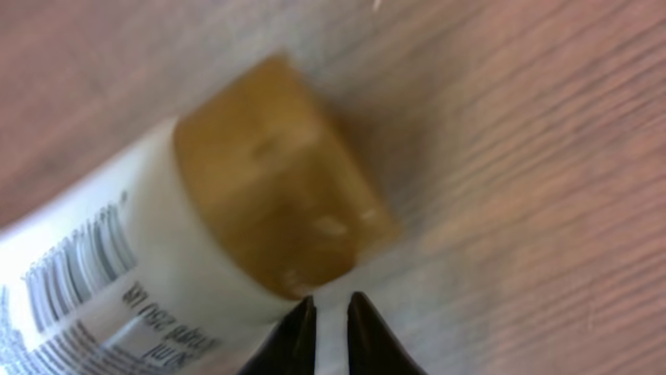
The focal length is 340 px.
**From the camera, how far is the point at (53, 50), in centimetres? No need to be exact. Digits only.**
9

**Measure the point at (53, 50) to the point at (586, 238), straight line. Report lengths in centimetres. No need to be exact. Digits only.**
17

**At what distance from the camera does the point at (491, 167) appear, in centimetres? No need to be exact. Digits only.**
11

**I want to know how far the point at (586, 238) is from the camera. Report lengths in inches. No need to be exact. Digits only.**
5

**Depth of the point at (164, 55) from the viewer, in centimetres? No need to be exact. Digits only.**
9

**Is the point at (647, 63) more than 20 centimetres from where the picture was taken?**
no

